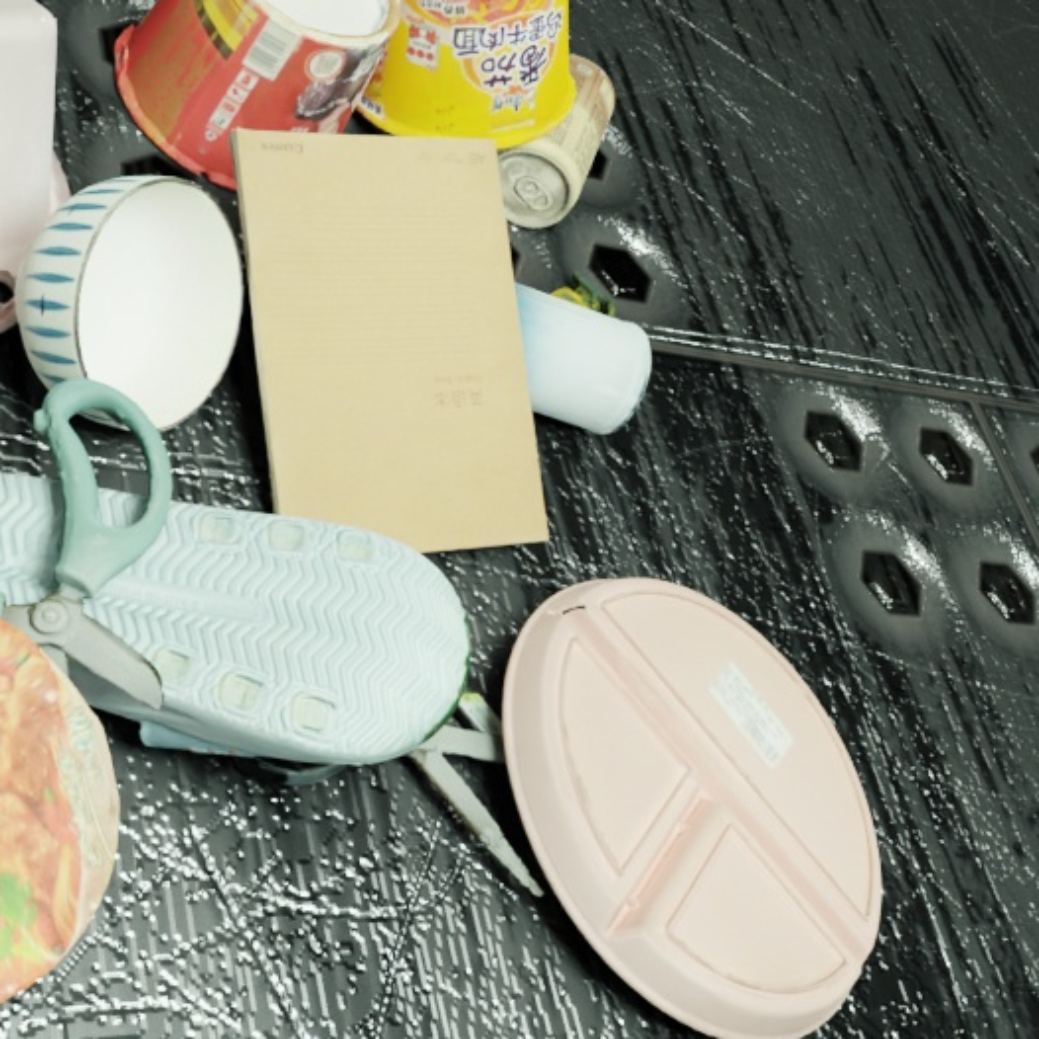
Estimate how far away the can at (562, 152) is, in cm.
110.4
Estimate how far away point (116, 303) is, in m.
0.797
